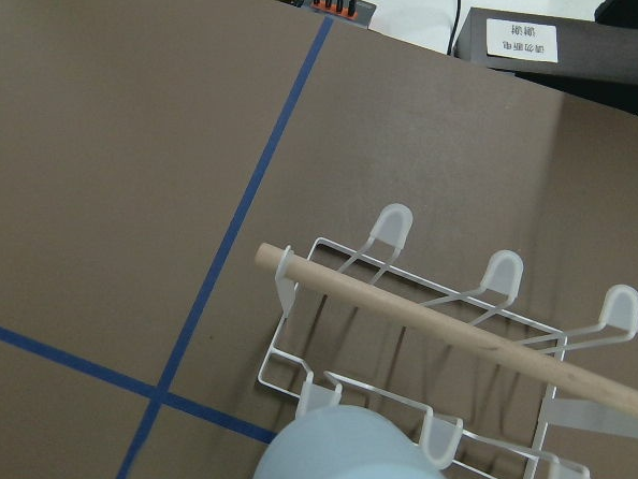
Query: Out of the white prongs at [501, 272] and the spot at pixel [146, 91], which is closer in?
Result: white prongs at [501, 272]
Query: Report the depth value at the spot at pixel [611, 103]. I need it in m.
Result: 0.572
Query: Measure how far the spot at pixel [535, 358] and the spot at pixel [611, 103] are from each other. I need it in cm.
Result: 45.3
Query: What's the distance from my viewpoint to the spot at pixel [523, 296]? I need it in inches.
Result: 17.2
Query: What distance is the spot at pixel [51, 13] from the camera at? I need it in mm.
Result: 507
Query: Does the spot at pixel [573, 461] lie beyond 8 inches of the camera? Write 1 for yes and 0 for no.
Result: 1
